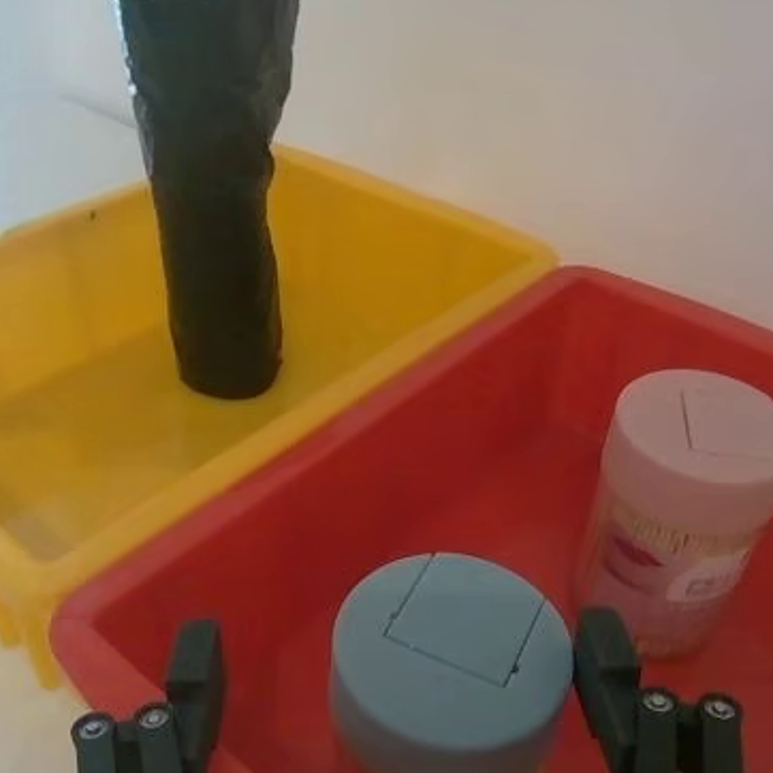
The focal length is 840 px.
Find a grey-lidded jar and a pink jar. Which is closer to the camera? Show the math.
Grey-lidded jar: pixel (445, 620), depth ~ 17.9 cm
Pink jar: pixel (690, 500), depth ~ 22.0 cm
Compare the depths: 17.9 < 22.0
Closer to the camera: grey-lidded jar
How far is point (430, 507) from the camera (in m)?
0.318
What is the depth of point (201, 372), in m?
0.375
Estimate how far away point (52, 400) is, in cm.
38.6
